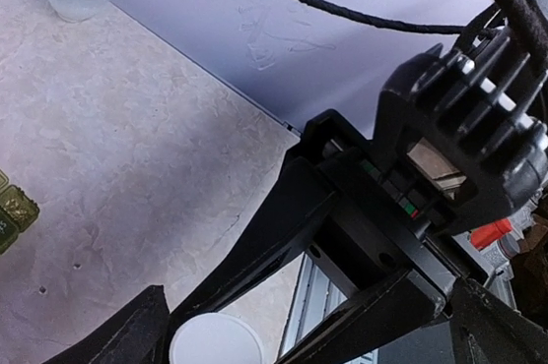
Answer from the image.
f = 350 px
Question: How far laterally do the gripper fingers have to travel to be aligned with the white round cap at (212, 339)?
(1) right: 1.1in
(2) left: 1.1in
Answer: 2

